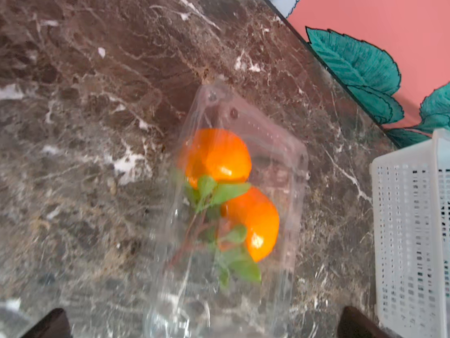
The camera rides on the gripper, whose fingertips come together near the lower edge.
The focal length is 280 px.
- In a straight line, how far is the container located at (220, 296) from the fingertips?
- 7.7 in
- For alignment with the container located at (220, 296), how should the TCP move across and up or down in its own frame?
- right: 0.8 in, down: 5.7 in
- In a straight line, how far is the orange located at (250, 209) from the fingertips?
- 5.7 in
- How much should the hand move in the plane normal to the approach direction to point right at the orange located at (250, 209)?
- right: 1.6 in, down: 1.9 in
